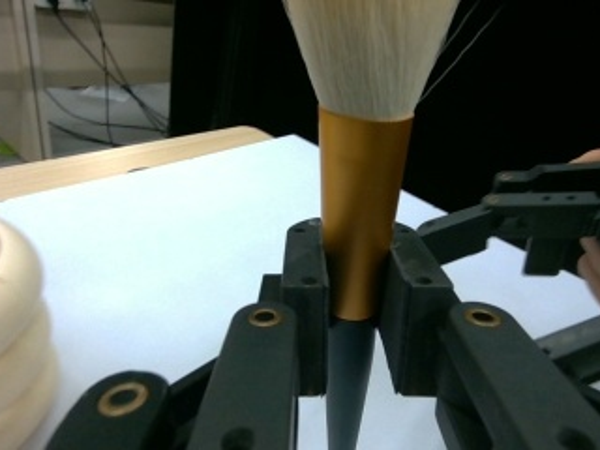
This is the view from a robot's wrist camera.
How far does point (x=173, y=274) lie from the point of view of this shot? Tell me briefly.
Close to 0.327 m.

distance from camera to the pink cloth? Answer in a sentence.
I don't see the pink cloth anywhere in the frame.

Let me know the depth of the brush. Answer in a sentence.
The brush sits about 0.083 m away.

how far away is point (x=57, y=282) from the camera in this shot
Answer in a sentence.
It's 0.295 m away.

